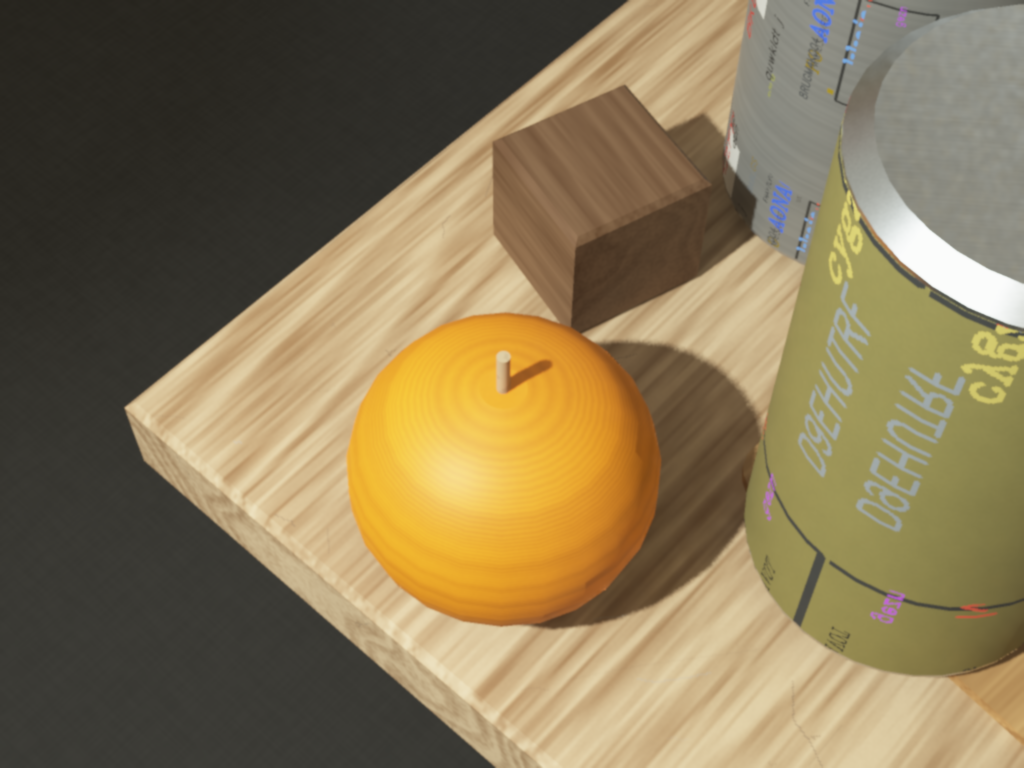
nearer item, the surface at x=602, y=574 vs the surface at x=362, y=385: the surface at x=602, y=574
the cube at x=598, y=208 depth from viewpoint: 13 inches
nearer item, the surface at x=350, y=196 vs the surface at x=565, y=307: the surface at x=565, y=307
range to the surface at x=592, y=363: 12 inches
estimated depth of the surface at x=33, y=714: 45 inches
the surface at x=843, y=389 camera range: 10 inches
